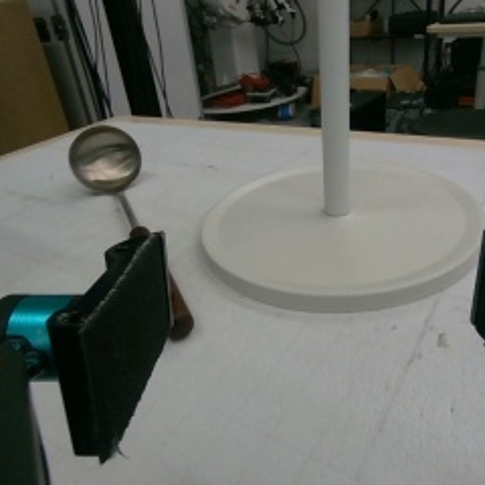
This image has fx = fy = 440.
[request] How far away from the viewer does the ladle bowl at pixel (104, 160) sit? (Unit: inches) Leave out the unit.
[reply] 17.4
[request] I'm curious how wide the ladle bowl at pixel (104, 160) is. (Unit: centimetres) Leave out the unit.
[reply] 6.7
